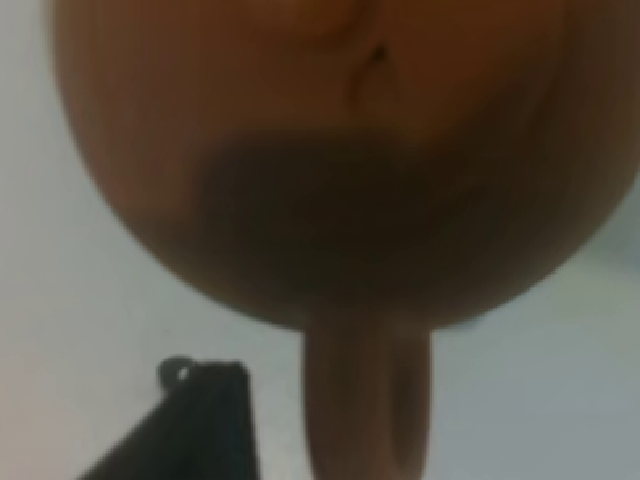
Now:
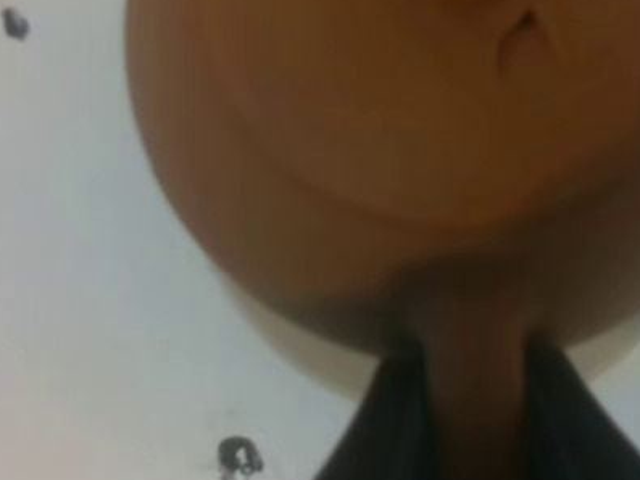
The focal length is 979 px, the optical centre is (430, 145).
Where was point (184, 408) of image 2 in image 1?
[115, 333]
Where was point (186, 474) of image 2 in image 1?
[129, 404]
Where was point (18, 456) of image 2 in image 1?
out of view
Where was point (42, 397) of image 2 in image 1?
out of view
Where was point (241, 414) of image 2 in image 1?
[180, 332]
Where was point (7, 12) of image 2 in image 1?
out of view
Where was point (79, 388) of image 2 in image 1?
out of view
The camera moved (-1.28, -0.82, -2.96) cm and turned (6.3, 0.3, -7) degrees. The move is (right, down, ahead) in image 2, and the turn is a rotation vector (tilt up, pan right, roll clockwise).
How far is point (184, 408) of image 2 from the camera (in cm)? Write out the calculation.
Same point in image 1: (115, 333)
Lens distortion: small
Without the rotation = (115, 333) rotated by (-6.3, -0.3, 7) degrees = (73, 406)
Shift in x = 73 - 184 = -111 px
Pixels from centre = 73 - 430 = -357 px
Depth = (focal length * move right - pixels from centre * move ahead) / shift = (979 * (-1.28) - (-357) * (-2.96)) / (-111) = (-1253.12 - 1056.72) / (-111) = -2309.84 / (-111) = 20.8 cm
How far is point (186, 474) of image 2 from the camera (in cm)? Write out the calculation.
Same point in image 1: (129, 404)
Lens distortion: small
Without the rotation = (129, 404) rotated by (-6.3, -0.3, 7) degrees = (76, 482)
Shift in x = 76 - 186 = -110 px
Pixels from centre = 76 - 430 = -354 px
Depth = (focal length * move right - pixels from centre * move ahead) / shift = (979 * (-1.28) - (-354) * (-2.96)) / (-110) = (-1253.12 - 1047.84) / (-110) = -2300.96 / (-110) = 20.9 cm
